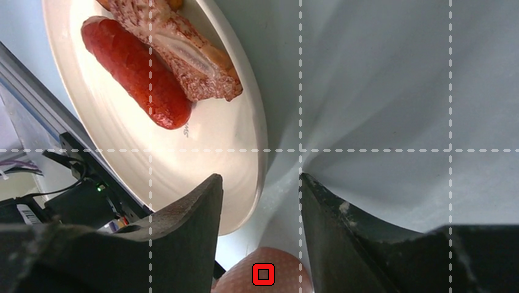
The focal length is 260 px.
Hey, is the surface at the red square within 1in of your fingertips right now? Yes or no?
no

